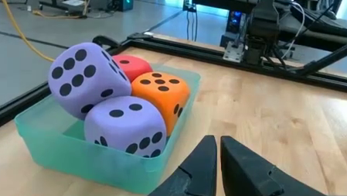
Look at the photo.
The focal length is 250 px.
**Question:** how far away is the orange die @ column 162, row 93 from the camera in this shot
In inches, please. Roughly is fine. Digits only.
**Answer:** 15

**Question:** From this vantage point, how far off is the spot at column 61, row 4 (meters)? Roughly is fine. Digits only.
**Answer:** 3.95

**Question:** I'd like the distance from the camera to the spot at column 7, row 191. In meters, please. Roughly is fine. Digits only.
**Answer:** 0.30

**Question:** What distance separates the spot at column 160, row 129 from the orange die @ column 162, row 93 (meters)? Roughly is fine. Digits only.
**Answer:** 0.07

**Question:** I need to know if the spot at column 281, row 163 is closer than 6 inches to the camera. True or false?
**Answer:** False

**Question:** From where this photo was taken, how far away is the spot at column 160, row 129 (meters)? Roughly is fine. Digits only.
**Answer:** 0.33

